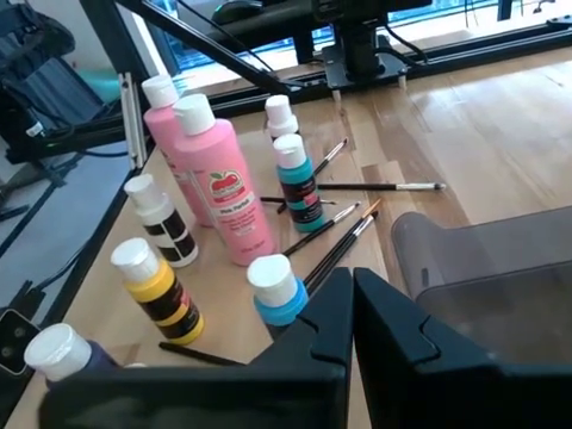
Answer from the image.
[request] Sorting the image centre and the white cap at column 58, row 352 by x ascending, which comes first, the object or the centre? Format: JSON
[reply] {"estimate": "the object"}
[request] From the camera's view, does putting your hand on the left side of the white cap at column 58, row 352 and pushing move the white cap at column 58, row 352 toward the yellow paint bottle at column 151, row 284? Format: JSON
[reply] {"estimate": "yes"}
